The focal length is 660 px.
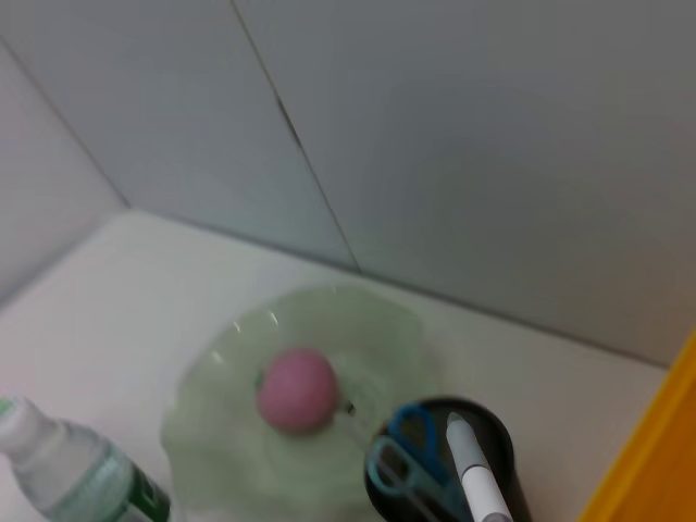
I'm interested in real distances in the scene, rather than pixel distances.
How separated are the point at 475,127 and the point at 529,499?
0.244m

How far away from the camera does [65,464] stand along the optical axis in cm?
40.9

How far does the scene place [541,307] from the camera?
510 millimetres

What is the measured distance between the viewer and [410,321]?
0.502m

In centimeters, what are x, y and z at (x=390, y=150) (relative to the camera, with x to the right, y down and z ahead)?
(2.6, -8.2, 48.3)

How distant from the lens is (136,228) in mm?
842

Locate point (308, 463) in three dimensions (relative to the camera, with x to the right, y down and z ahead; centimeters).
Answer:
(-3.6, 15.3, 50.4)

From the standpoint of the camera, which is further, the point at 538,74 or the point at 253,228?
the point at 253,228

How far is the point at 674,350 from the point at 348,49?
0.300 metres

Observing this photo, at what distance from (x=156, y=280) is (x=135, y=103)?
0.647ft

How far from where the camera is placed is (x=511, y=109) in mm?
392

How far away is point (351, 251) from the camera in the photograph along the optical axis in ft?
2.059

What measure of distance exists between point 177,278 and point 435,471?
441mm

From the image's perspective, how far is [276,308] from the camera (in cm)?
57.1

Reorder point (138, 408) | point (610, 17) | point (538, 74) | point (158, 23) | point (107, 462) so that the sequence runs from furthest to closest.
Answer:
point (138, 408) > point (158, 23) > point (107, 462) > point (538, 74) > point (610, 17)

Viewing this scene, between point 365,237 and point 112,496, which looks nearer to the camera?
point 112,496

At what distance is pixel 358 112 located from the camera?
18.65 inches

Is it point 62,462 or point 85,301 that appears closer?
point 62,462

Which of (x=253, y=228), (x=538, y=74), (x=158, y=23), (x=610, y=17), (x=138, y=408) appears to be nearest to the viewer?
(x=610, y=17)

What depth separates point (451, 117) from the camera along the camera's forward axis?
42.4 centimetres

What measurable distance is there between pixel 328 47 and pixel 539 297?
240 mm

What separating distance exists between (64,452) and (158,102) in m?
0.353

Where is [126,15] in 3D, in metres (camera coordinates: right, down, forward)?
(-0.192, -0.207, 0.557)
